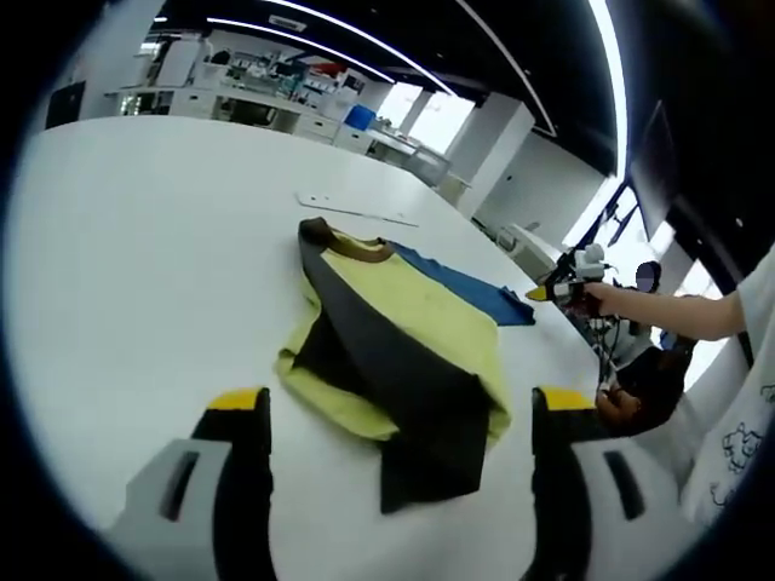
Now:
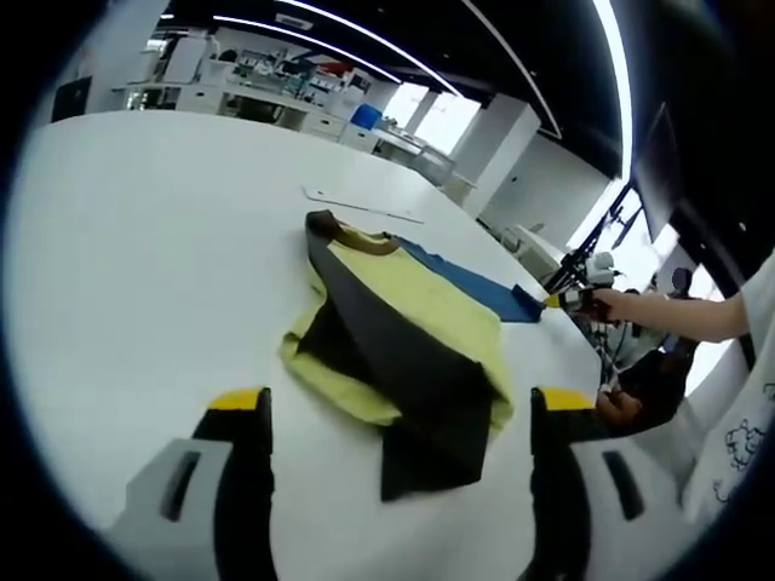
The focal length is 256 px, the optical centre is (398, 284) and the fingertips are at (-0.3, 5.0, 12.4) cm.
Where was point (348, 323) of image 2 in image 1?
[342, 336]
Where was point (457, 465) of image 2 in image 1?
[455, 475]
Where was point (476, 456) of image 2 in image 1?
[474, 467]
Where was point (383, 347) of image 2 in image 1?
[377, 357]
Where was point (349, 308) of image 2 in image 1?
[343, 319]
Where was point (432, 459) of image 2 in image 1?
[430, 471]
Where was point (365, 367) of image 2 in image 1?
[358, 377]
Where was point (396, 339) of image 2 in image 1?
[390, 349]
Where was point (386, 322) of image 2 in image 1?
[380, 333]
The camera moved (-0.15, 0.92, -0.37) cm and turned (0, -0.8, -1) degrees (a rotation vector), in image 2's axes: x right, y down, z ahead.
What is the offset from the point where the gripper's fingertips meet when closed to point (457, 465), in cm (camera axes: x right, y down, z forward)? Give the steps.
Match in image 1: (455, 475)
Lens distortion: too large to triangulate
Estimated depth: about 14.4 cm
Right of the camera: about 4.1 cm
Down from the camera: about 12.7 cm
Offset = (right, down, depth) - fingertips = (4.1, 12.7, 14.4) - (-0.3, 5.0, 12.4) = (4.4, 7.7, 2.0) cm
Between the fingers? no
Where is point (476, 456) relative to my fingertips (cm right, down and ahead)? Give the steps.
Match in image 1: (474, 467)
Lens distortion: too large to triangulate
Estimated depth: about 15.1 cm
Right of the camera: about 5.7 cm
Down from the camera: about 12.7 cm
Offset = (right, down, depth) - fingertips = (5.7, 12.7, 15.1) - (-0.3, 5.0, 12.4) = (6.0, 7.7, 2.7) cm
Between the fingers? no
